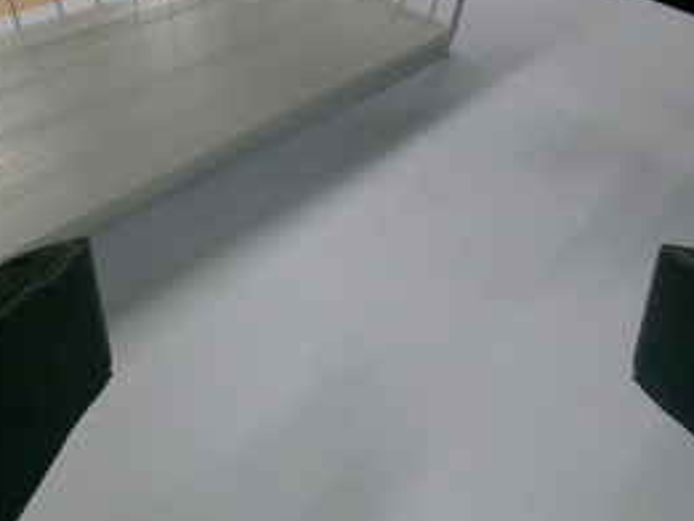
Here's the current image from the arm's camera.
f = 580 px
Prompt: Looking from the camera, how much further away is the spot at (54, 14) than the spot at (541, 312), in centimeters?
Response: 10.6 cm

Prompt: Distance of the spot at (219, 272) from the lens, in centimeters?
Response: 23.8 cm

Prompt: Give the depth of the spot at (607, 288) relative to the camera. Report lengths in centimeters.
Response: 26.2 cm

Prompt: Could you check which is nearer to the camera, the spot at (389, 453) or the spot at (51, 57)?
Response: the spot at (389, 453)

